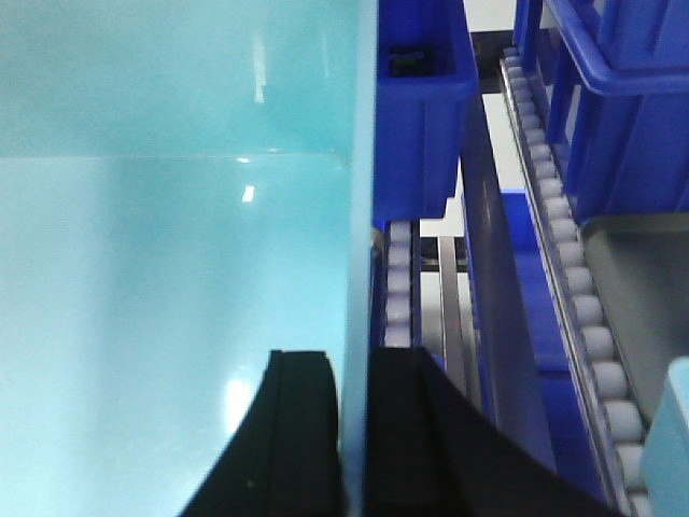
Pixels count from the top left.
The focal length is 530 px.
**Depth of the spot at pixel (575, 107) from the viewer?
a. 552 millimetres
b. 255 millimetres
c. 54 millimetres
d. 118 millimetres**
a

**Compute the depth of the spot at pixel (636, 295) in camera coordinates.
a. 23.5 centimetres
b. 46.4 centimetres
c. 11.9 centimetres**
b

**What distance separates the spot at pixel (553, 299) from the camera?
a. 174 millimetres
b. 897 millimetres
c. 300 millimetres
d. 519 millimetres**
d

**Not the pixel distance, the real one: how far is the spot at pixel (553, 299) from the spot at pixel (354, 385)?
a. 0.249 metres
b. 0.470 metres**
b

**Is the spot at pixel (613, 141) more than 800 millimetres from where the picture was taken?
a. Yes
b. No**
b

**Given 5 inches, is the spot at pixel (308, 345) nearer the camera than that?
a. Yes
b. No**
b

